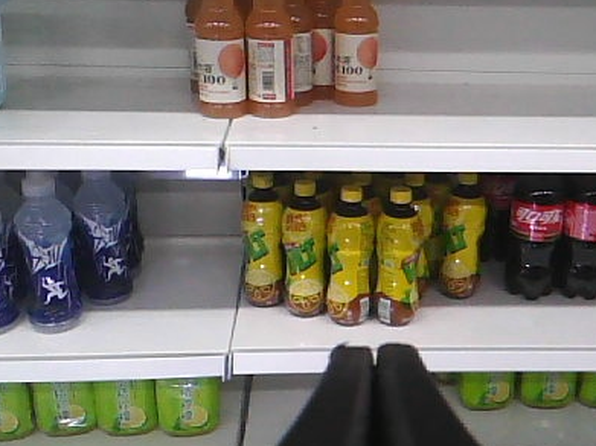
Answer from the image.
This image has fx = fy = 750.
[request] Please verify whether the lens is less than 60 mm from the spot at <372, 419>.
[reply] No
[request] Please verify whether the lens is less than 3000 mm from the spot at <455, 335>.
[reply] Yes
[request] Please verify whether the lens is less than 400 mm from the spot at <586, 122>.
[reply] No
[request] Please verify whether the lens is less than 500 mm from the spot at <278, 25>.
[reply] No
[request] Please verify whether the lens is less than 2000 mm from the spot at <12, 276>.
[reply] Yes
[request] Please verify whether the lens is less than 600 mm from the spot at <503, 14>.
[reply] No
